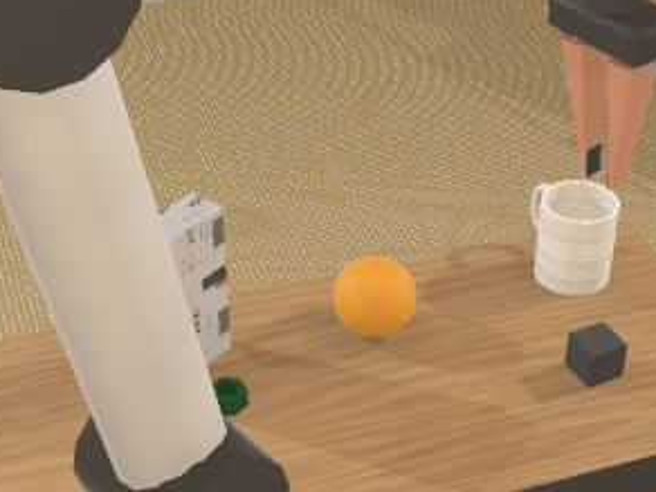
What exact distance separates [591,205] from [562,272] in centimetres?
8.4

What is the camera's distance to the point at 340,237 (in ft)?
8.980

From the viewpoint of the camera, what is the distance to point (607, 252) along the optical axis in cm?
136.7

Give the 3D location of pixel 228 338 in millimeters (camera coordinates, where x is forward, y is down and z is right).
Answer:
(1308, 88, -93)

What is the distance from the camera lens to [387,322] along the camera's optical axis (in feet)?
4.239

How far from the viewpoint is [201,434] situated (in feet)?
2.756

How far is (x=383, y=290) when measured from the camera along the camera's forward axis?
4.214 feet

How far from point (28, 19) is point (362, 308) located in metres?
0.710

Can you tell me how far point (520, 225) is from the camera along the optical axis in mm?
2769

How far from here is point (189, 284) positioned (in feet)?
4.031

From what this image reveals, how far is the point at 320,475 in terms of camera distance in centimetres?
117.7

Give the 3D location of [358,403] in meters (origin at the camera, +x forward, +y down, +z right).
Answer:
(1.252, 0.144, 0.028)

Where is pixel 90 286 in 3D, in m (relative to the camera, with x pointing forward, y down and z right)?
(0.738, 0.022, -0.124)

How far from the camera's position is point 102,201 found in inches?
27.83
